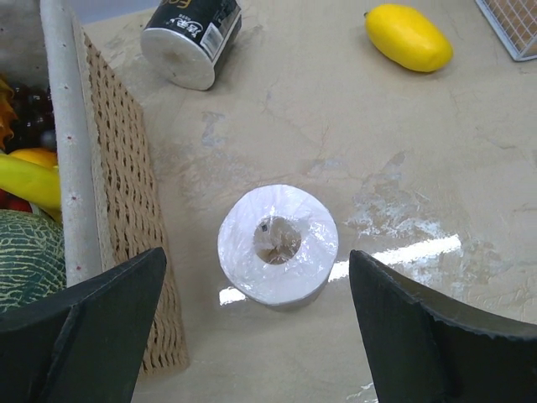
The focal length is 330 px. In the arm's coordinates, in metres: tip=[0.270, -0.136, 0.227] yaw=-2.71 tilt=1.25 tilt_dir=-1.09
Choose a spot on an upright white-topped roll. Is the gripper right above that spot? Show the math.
Upright white-topped roll: pixel (278, 243)
Going straight down, the gripper lands at: (278, 292)
Offset right in the picture ≈ 0.001 m
Offset up in the picture ≈ 0.039 m
Picture right, in the arm's axes = (cos(yaw), sin(yaw)) = (cos(-2.71), sin(-2.71)) = (-0.908, -0.418)
Picture up, in the arm's axes = (-sin(yaw), cos(yaw)) = (0.418, -0.908)
Move = offset right × picture right + offset up × picture up = 0.001 × (-0.908, -0.418) + 0.039 × (0.418, -0.908) = (0.015, -0.036) m
New position = tip + move = (0.270, -0.136) + (0.015, -0.036) = (0.285, -0.172) m
Length of the move = √(0.015² + (-0.036)²) = 0.039 m
Lined up (within 0.02 m)? 0.039 ≥ 0.02, so no
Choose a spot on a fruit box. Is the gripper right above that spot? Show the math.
Fruit box: pixel (109, 193)
Going straight down, the gripper lands at: (278, 292)
Offset right in the picture ≈ -0.140 m
Offset up in the picture ≈ 0.079 m
Picture right, in the arm's axes = (cos(yaw), sin(yaw)) = (cos(-2.71), sin(-2.71)) = (-0.908, -0.418)
Picture up, in the arm's axes = (-sin(yaw), cos(yaw)) = (0.418, -0.908)
Move = offset right × picture right + offset up × picture up = -0.140 × (-0.908, -0.418) + 0.079 × (0.418, -0.908) = (0.160, -0.013) m
New position = tip + move = (0.270, -0.136) + (0.160, -0.013) = (0.430, -0.149) m
Length of the move = √(0.160² + (-0.013)²) = 0.161 m
Lined up (within 0.02 m)? 0.161 ≥ 0.02, so no
